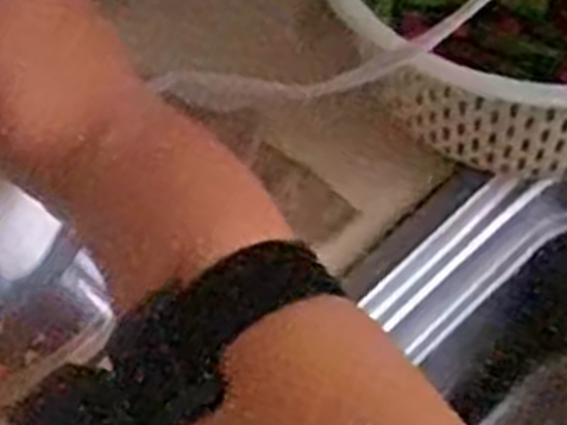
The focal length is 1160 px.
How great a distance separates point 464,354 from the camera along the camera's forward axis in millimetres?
771

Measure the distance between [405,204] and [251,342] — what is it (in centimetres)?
35.2

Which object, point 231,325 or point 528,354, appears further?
point 528,354

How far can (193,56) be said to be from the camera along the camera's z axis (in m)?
0.67

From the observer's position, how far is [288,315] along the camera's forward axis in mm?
299

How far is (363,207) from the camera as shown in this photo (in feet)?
2.10

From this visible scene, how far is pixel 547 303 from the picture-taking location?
766 mm

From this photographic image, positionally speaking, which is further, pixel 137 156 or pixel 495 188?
pixel 495 188

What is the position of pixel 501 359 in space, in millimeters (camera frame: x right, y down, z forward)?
(145, 98, 780)

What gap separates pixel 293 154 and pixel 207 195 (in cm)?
34.2

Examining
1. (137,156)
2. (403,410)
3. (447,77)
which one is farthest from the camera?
(447,77)

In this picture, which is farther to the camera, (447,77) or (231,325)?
(447,77)

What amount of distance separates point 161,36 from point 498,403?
33.4cm

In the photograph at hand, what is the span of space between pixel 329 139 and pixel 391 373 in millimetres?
367

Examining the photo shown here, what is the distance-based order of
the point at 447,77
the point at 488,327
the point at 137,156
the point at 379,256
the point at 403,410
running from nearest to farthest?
1. the point at 403,410
2. the point at 137,156
3. the point at 447,77
4. the point at 379,256
5. the point at 488,327

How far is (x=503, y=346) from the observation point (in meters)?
0.78

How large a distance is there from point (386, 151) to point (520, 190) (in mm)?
75

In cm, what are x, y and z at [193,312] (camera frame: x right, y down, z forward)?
(-2.4, 2.6, 30.5)

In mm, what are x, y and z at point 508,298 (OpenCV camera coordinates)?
(146, 56, 765)

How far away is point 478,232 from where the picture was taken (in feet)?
2.09

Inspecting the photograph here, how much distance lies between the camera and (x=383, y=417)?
0.29 m

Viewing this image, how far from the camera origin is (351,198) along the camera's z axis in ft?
2.11
